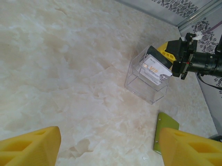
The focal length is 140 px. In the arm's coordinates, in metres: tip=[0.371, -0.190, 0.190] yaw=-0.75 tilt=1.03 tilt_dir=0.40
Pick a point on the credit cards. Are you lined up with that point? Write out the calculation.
Credit cards: at (156, 70)
Where the gripper would land if lowered straight down: (50, 141)
Gap right in the image ≈ 0.239 m
Gap up in the image ≈ 0.190 m
Image right, in the arm's axes = (cos(yaw), sin(yaw)) = (cos(-0.75), sin(-0.75)) = (0.732, -0.682)
Image up, in the arm's axes = (-sin(yaw), cos(yaw)) = (0.682, 0.732)
Move = gap right · image right + gap up · image up = 0.239 · (0.732, -0.682) + 0.190 · (0.682, 0.732) = (0.305, -0.024) m
Target = tip + move = (0.371, -0.190) + (0.305, -0.024) = (0.676, -0.214) m
Distance to move = √(0.305² + (-0.024)²) = 0.306 m
Lined up (within 0.02 m)? 0.306 ≥ 0.02, so no
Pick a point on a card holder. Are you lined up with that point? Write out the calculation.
Card holder: at (147, 81)
Where the gripper would land if lowered straight down: (50, 141)
Gap right in the image ≈ 0.250 m
Gap up in the image ≈ 0.177 m
Image right, in the arm's axes = (cos(yaw), sin(yaw)) = (cos(-0.75), sin(-0.75)) = (0.732, -0.682)
Image up, in the arm's axes = (-sin(yaw), cos(yaw)) = (0.682, 0.732)
Move = gap right · image right + gap up · image up = 0.250 · (0.732, -0.682) + 0.177 · (0.682, 0.732) = (0.304, -0.041) m
Target = tip + move = (0.371, -0.190) + (0.304, -0.041) = (0.675, -0.231) m
Distance to move = √(0.304² + (-0.041)²) = 0.307 m
Lined up (within 0.02 m)? 0.307 ≥ 0.02, so no
